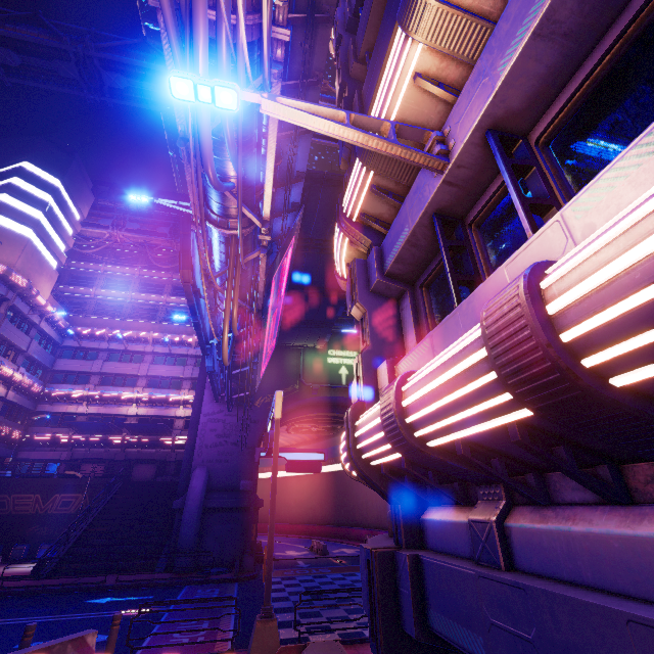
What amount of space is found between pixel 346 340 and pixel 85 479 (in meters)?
26.7

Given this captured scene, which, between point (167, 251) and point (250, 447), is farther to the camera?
point (167, 251)

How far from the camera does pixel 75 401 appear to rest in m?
36.4

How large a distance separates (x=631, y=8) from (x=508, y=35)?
0.89m

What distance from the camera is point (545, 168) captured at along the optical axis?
10.4 ft

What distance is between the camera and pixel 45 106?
5488cm

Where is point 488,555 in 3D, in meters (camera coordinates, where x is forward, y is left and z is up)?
(2.97, -1.47, -2.08)

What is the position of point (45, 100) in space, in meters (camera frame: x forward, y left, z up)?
(54.41, 46.84, 37.66)

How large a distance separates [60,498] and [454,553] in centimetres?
3692

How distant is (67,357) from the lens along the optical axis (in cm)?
3859

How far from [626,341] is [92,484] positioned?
126ft

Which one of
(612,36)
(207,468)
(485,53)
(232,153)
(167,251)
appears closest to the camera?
(612,36)

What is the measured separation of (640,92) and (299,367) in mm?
28032

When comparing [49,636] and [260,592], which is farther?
[260,592]

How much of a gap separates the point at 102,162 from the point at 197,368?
62.6 meters

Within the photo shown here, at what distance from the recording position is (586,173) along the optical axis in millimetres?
2949

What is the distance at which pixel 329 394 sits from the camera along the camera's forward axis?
1141 inches

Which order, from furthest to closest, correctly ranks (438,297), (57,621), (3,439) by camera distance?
(3,439), (57,621), (438,297)

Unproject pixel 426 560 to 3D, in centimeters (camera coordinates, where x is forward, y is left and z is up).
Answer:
(362, -110, -259)

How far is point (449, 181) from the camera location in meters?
4.05

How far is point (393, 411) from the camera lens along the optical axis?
10.8ft

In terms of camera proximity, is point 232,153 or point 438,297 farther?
point 232,153

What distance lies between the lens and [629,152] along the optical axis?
75.6 inches
